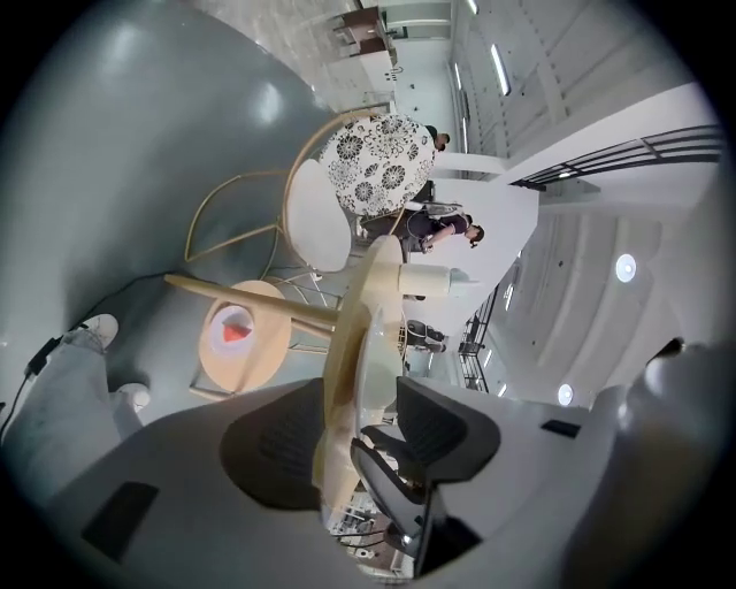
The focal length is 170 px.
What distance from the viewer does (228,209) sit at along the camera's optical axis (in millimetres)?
580

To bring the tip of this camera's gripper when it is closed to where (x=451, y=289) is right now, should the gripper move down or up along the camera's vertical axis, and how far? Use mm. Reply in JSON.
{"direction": "up", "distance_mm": 65}

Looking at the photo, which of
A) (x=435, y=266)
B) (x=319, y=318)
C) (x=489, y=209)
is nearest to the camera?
(x=319, y=318)

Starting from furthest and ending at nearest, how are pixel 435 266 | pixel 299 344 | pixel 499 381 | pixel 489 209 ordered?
pixel 499 381, pixel 489 209, pixel 299 344, pixel 435 266

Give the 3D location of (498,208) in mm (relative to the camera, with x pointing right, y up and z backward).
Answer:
(2922, 1892, -3074)

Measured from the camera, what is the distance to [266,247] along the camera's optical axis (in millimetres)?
817

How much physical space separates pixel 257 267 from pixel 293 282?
26.2 centimetres

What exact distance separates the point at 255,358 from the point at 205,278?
373 mm

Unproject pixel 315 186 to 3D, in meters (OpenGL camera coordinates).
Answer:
(-0.150, 0.319, -0.458)

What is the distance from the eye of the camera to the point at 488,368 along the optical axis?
502.6cm

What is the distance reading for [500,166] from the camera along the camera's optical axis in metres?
2.27

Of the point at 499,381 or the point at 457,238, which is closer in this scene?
the point at 457,238

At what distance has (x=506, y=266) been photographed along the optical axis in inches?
136.30

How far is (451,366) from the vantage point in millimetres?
4839

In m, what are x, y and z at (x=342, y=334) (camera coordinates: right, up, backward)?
(-0.021, -0.034, -0.146)

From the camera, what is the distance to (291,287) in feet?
3.27

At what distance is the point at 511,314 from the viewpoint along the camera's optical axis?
488.5 cm

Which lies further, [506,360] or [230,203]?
[506,360]

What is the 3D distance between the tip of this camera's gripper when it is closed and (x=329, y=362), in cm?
4.6

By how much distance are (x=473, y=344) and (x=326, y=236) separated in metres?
6.38

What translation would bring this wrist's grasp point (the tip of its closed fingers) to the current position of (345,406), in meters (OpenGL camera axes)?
(-0.027, -0.050, -0.034)

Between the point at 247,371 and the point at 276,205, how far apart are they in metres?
0.82

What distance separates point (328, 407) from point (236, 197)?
88.8 centimetres

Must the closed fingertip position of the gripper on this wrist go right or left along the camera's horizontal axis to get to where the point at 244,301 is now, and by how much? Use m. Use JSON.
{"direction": "left", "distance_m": 0.292}

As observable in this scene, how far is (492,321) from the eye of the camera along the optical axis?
544.1 cm

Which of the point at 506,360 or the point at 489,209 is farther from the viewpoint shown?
the point at 506,360

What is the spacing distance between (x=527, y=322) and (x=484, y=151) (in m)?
4.96
